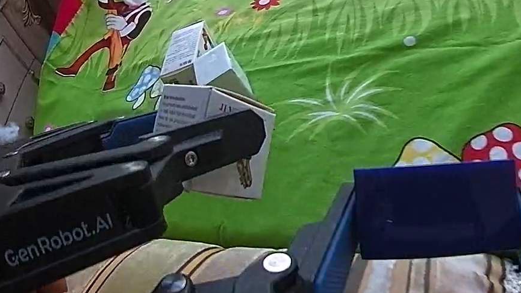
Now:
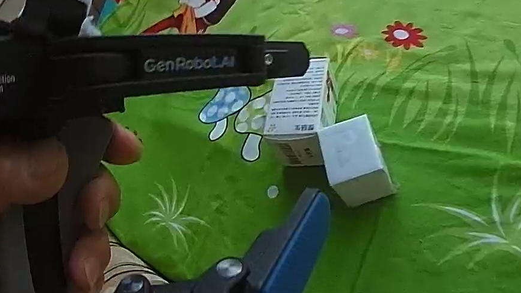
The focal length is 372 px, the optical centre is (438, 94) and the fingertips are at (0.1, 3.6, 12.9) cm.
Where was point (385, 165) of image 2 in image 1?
[247, 83]
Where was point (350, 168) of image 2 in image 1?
[211, 75]
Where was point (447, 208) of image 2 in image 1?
[292, 101]
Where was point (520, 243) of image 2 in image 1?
[349, 112]
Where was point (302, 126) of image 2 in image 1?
[183, 63]
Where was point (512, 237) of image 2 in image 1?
[343, 109]
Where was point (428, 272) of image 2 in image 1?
[278, 149]
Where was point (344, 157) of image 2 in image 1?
[208, 71]
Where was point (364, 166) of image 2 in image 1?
[219, 72]
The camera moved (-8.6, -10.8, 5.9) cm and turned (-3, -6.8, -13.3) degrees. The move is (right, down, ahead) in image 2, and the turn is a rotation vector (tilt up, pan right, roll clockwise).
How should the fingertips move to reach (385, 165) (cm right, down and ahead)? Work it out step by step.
In image 1: (247, 83)
Lens distortion: too large to triangulate
Depth ≈ 21.4 cm
Right of the camera = (x - centre x) · depth / focal length = (385 - 438) · 21.4 / 372 = -3.0 cm
Down from the camera = (y - centre y) · depth / focal length = (165 - 94) · 21.4 / 372 = 4.1 cm
From the fingertips = (right, down, depth) - fingertips = (-3.0, 4.1, 21.4) - (0.1, 3.6, 12.9) = (-3.1, 0.5, 8.5) cm
If I closed now, would that point be between the fingertips? no
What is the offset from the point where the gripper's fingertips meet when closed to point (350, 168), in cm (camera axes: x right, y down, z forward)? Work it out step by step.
In image 1: (211, 75)
Lens distortion: too large to triangulate
Depth ≈ 20.7 cm
Right of the camera ≈ -5.1 cm
Down from the camera ≈ 4.2 cm
From the fingertips = (right, down, depth) - fingertips = (-5.1, 4.2, 20.7) - (0.1, 3.6, 12.9) = (-5.2, 0.6, 7.8) cm
If I closed now, would that point be between the fingertips? no
